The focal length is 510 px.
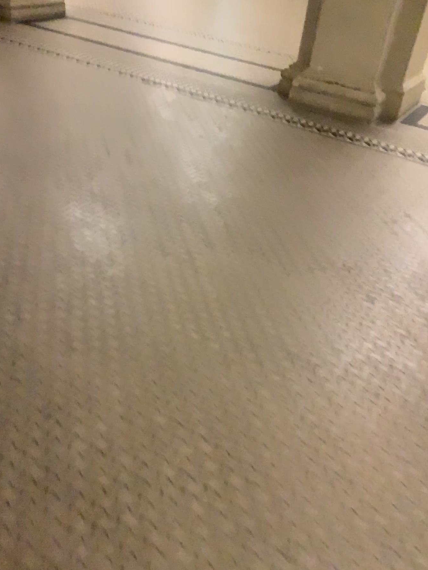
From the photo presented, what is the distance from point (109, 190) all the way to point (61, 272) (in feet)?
2.47

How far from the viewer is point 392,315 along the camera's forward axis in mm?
2002

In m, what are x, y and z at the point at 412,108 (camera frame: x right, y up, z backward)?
(1.72, 1.53, -4.40)

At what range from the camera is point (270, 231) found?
7.97 ft

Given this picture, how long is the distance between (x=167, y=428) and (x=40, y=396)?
38 cm

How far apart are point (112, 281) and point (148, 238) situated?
14.3 inches

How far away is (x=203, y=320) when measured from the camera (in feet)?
6.06

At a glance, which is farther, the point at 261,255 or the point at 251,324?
the point at 261,255

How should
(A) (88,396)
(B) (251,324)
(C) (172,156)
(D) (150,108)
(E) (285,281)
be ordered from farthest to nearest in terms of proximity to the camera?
(D) (150,108), (C) (172,156), (E) (285,281), (B) (251,324), (A) (88,396)

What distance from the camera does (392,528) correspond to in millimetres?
1278

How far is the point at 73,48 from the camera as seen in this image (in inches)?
192

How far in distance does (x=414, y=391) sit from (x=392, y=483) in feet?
1.27

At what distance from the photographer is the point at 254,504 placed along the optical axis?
50.8 inches

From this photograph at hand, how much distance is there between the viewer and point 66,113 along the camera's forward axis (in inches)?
136

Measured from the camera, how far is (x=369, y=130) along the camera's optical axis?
12.8 ft

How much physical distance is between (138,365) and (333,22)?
3.35 m

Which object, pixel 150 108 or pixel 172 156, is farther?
pixel 150 108

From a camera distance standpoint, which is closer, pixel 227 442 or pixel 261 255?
pixel 227 442

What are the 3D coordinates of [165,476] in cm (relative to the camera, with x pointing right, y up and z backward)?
(-13, -49, -133)

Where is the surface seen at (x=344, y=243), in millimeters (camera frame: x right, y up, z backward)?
(621, 198, -2417)

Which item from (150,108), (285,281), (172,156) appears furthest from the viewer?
(150,108)

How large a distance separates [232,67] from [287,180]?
2514mm

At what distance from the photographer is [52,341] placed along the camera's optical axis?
1.67 meters
